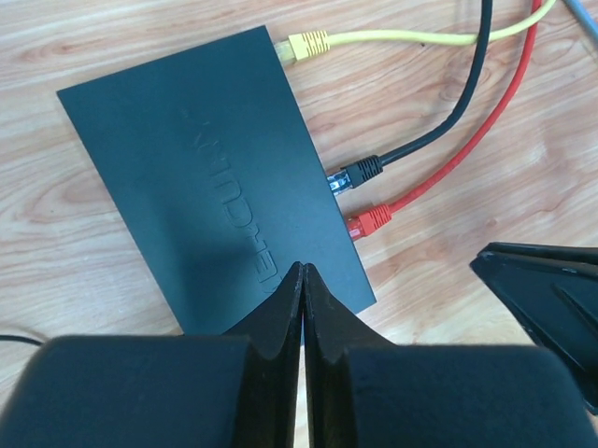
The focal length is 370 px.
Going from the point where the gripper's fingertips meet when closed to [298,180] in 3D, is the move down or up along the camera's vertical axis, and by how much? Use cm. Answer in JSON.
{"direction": "up", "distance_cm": 4.4}

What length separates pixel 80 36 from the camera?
17.3 centimetres

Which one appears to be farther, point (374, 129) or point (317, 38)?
point (374, 129)

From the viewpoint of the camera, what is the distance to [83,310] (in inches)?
7.19

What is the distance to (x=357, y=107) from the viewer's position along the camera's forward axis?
0.222m

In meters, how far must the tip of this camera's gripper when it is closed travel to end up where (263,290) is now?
0.043

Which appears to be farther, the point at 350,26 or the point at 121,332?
the point at 350,26

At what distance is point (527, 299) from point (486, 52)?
0.574 ft

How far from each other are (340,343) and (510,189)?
0.242 meters

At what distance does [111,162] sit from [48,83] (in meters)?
0.056

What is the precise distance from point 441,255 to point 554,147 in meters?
0.129

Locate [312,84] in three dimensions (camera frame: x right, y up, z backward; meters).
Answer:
(0.004, 0.083, -0.212)

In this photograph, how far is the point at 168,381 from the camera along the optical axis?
3.1 centimetres

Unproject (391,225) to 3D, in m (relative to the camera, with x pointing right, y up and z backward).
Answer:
(0.056, 0.001, -0.235)

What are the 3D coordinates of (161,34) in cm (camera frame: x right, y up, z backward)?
(-7.4, 9.9, -18.4)

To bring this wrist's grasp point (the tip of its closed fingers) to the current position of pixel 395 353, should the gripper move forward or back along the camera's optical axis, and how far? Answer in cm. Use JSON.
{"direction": "back", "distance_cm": 11.7}

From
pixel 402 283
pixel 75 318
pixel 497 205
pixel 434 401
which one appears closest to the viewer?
pixel 434 401

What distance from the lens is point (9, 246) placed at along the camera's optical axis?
0.171m

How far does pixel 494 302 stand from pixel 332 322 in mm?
226

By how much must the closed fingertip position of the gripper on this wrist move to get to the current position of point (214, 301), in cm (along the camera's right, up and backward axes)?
(-4.3, -1.6, -2.9)

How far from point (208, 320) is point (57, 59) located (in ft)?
0.473

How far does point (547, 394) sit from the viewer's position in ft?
0.099

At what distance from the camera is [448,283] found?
25.3 cm

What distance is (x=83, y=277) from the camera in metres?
0.182

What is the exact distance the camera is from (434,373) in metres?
0.031

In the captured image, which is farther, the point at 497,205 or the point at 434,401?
the point at 497,205

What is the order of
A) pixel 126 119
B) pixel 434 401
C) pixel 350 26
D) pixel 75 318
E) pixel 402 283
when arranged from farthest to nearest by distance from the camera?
pixel 402 283
pixel 350 26
pixel 75 318
pixel 126 119
pixel 434 401
